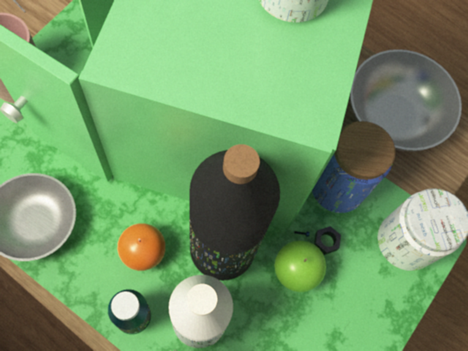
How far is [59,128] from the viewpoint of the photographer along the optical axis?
701 millimetres

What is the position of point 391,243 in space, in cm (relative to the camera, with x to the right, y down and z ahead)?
(20.2, 8.8, 74.1)

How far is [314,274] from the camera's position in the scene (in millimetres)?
714

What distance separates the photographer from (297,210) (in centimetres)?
71.6

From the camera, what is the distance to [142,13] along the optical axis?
1.887 feet

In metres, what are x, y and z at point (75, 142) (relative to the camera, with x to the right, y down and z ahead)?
(-0.196, -0.040, 0.715)

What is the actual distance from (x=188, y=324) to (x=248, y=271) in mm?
180

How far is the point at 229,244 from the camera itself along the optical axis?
57.5 centimetres

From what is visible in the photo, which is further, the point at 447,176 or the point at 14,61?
the point at 447,176

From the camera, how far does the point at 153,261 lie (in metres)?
0.720

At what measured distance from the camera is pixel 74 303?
735 millimetres

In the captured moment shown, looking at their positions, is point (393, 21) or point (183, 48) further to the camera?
point (393, 21)

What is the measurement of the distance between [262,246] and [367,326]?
170 mm

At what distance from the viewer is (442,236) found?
2.234 ft

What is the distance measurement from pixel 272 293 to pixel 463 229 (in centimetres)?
25.0

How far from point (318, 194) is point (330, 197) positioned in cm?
2.9

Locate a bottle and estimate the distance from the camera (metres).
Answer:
(129,311), 0.643 metres

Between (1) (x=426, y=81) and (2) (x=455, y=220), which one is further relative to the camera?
(1) (x=426, y=81)
